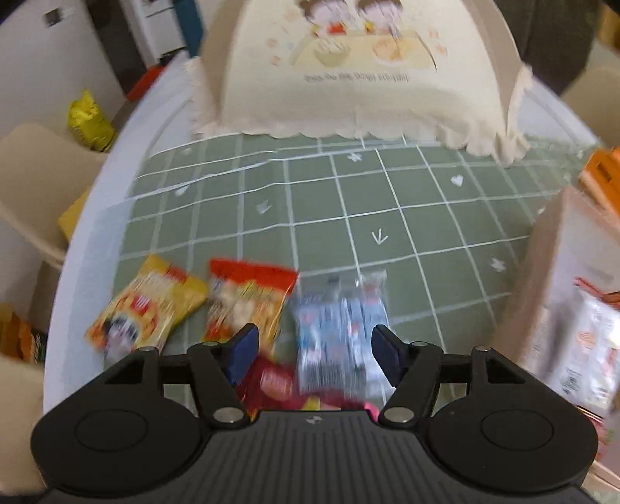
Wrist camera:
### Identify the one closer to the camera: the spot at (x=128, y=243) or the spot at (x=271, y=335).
The spot at (x=271, y=335).

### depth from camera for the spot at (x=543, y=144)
Roughly 0.29m.

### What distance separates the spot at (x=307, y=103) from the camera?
Roughly 0.30m.

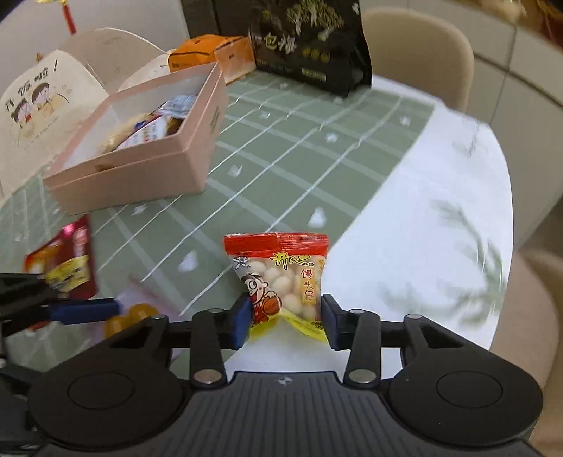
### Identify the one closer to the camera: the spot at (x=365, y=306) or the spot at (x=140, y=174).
The spot at (x=365, y=306).

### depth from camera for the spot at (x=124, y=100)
Roughly 0.31m.

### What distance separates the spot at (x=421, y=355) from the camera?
Roughly 0.06m.

